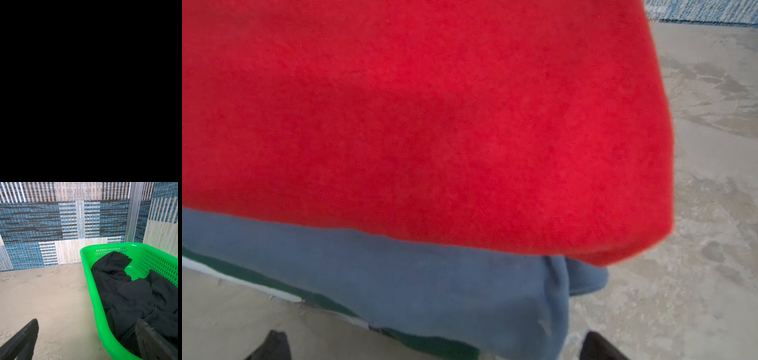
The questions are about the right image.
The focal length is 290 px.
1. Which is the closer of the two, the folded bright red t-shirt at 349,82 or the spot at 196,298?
folded bright red t-shirt at 349,82
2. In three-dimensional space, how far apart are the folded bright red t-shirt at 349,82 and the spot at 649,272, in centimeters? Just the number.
19.2
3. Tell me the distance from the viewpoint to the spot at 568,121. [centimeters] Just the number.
8.9
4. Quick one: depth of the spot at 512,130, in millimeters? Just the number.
86
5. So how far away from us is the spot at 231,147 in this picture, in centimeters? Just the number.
7.8
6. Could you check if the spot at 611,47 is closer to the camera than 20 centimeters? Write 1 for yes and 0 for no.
1
